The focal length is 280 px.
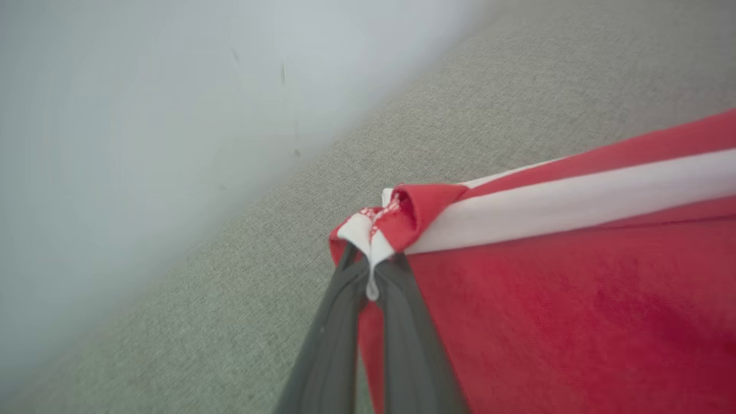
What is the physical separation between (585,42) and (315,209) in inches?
10.20

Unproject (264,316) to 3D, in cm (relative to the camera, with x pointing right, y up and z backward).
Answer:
(-4.9, -4.6, -13.1)

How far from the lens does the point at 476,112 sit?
0.193 metres

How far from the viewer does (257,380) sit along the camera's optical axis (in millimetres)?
113

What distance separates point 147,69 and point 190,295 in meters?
0.185

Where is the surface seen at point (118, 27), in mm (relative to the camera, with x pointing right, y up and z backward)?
(-176, 135, -186)

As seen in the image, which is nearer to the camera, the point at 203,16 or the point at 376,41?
the point at 203,16

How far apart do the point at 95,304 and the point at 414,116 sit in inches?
13.90

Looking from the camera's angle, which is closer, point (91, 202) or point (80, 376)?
point (80, 376)

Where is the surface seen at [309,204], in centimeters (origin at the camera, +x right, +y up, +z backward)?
(-3.6, 0.9, -17.0)

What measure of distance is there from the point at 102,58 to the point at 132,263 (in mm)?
188

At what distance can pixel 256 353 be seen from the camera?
0.395ft

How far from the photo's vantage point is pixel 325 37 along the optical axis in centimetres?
29.5

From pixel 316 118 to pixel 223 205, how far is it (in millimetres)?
149

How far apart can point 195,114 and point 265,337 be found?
223 millimetres

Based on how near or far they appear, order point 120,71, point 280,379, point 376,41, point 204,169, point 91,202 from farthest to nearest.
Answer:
point 376,41
point 204,169
point 91,202
point 120,71
point 280,379

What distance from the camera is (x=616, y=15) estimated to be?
0.244 metres

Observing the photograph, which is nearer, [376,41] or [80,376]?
[80,376]

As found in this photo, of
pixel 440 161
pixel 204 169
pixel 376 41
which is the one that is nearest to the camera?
pixel 440 161

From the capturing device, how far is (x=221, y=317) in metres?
0.135

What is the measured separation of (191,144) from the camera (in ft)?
0.851

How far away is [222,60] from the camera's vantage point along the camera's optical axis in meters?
0.242

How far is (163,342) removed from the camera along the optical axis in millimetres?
133
